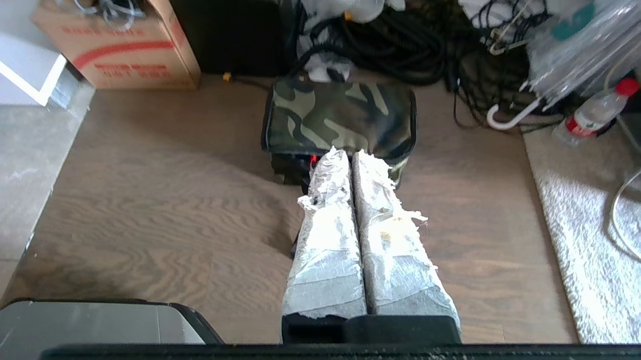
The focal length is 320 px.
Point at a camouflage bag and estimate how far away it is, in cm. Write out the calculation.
Position in the image: (350, 116)
Opposite edges: (262, 132), (415, 142)
Apparent size = √((415 - 262)² + (142 - 132)²) = 153 px
True size ≈ 30.4 cm
Depth = focal length × true size / apparent size = 320 × 30.4 / 153 = 63.6 cm
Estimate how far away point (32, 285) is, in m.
0.701
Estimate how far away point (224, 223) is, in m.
0.750
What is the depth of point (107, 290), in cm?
69.4
